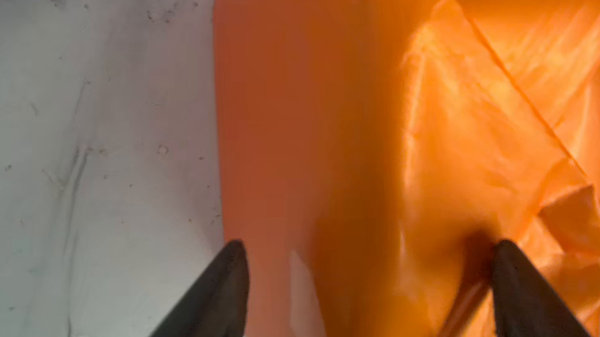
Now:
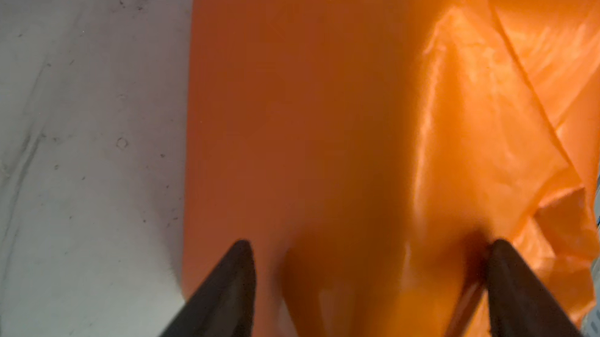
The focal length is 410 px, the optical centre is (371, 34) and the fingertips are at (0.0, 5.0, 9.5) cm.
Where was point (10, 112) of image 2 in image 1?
[58, 130]
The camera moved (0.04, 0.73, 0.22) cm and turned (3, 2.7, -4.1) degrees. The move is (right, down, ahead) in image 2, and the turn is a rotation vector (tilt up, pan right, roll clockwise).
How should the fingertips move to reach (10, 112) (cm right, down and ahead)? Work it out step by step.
Same point in image 1: (58, 130)
Lens distortion: small, but non-square pixels can throw off triangulation
Depth by eye: about 14.6 cm
Right of the camera: about -12.9 cm
Down from the camera: about 2.6 cm
Offset = (right, down, depth) - fingertips = (-12.9, 2.6, 14.6) - (0.0, 5.0, 9.5) = (-12.9, -2.4, 5.1) cm
Between the fingers? no
